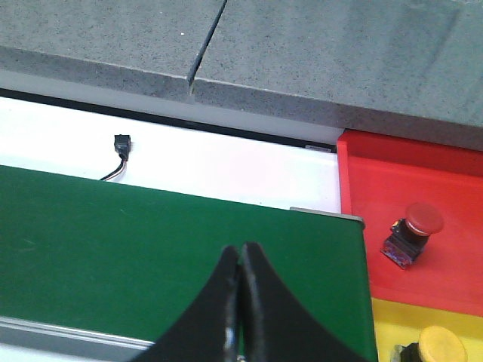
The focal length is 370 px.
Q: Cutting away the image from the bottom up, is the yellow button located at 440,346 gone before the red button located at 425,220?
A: yes
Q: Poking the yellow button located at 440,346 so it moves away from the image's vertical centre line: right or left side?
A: left
